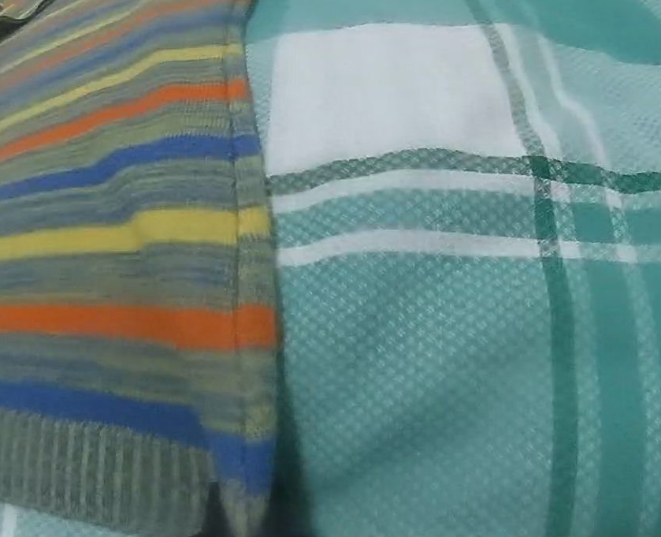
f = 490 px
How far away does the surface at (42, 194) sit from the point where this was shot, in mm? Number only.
142
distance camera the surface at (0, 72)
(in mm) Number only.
236
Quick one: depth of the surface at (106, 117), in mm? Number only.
157
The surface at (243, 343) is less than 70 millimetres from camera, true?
No
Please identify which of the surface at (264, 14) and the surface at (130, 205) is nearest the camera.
surface at (130, 205)
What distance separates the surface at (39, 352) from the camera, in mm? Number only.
110
